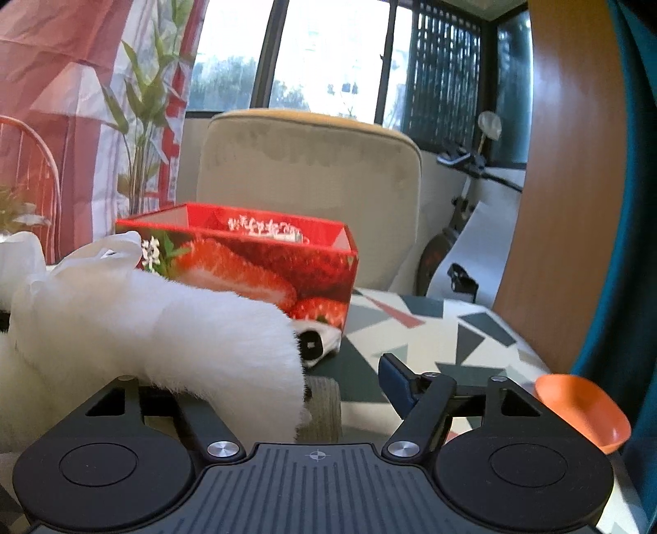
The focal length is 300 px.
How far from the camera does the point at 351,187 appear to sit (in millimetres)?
518

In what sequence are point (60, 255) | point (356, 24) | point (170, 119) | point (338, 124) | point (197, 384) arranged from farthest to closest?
point (356, 24) → point (170, 119) → point (60, 255) → point (338, 124) → point (197, 384)

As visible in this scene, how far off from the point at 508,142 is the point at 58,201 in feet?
7.128

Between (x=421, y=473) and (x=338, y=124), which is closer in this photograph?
(x=421, y=473)

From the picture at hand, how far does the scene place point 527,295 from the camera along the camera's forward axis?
53.3cm

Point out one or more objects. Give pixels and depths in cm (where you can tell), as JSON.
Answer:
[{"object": "wooden panel", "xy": [575, 185]}, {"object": "orange scoop", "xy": [583, 411]}, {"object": "open red strawberry-print box", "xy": [255, 267], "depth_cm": 33.2}]

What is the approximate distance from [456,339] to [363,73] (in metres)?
1.846

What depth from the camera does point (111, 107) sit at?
525 mm

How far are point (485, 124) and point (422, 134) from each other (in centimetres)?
43.6

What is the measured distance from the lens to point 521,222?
57.0cm

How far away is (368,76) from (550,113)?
5.002 feet

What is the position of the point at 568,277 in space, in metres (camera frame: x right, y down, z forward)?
(0.461, -0.018, 0.415)

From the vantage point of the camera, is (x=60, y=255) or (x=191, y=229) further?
(x=60, y=255)

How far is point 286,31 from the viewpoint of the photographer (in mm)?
1463

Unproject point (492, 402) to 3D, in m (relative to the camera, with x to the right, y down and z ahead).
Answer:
(0.049, 0.032, 0.070)

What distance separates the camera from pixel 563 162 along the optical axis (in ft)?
1.370

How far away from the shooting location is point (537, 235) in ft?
1.687

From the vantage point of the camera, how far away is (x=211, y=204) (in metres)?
0.537
